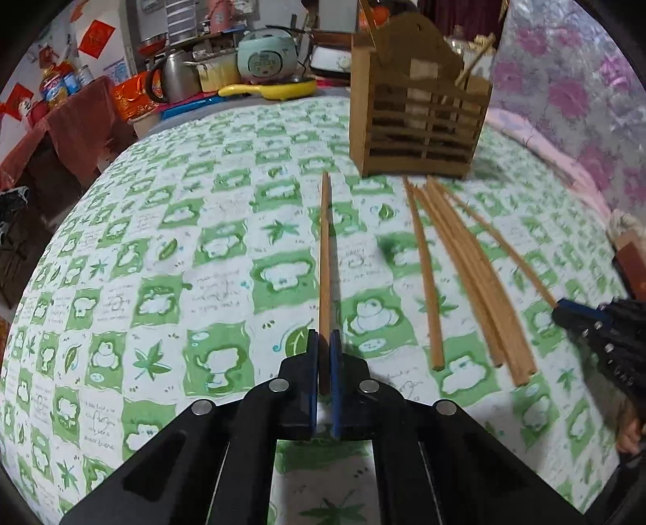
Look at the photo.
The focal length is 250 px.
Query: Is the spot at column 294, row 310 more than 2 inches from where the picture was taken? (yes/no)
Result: yes
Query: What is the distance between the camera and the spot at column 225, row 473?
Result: approximately 1.6 inches
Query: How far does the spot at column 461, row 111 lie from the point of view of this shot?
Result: approximately 7.5 inches
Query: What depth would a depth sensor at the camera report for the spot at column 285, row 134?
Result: approximately 12.7 inches
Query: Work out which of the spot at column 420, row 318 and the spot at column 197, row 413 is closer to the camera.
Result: the spot at column 197, row 413
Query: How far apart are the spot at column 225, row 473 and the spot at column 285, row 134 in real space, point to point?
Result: approximately 15.0 inches
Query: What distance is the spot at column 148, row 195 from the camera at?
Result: approximately 9.2 inches
